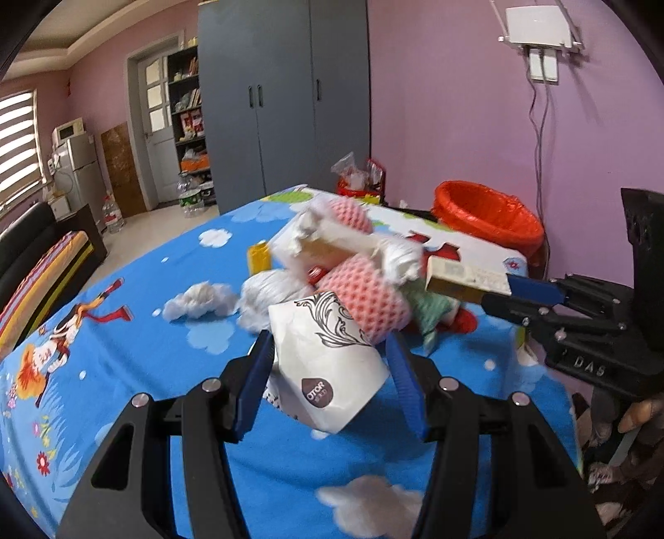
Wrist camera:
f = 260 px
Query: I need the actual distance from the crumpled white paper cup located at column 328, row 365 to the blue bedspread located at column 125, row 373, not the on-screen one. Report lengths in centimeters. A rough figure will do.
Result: Going straight from the crumpled white paper cup located at column 328, row 365 to the blue bedspread located at column 125, row 373 covers 25 centimeters.
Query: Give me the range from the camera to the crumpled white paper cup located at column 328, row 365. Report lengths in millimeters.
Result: From where the picture was taken, the crumpled white paper cup located at column 328, row 365 is about 97 millimeters away.
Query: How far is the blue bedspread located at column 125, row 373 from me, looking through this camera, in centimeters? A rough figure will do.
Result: Seen from the camera, the blue bedspread located at column 125, row 373 lies at a depth of 19 centimeters.
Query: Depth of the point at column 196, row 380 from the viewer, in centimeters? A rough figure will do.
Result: From the lens, the point at column 196, row 380 is about 21 centimeters away.
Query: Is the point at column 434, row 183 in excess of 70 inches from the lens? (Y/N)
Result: N
